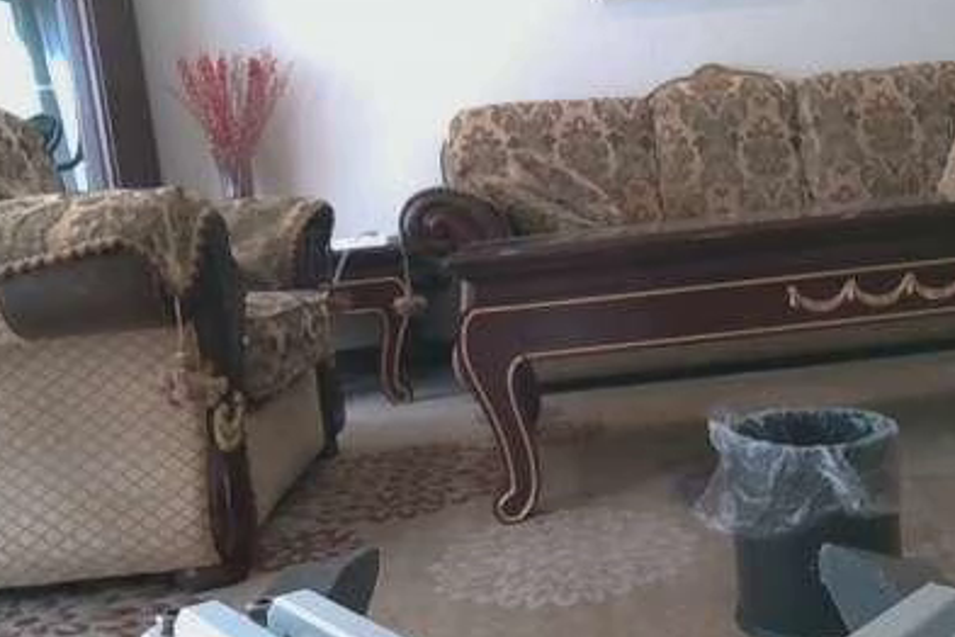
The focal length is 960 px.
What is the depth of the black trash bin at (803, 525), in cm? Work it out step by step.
Real span ≈ 21.7 cm
Edge pixels: (720, 527), (898, 523)
Span in the image = √((898 − 720)² + (527 − 523)²) = 178 px
Depth = focal length × real span ÷ span in the image = 960 × 21.7 ÷ 178 = 117.0 cm
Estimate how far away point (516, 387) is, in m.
1.762
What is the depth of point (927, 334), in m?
2.789
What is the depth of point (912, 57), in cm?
371.7
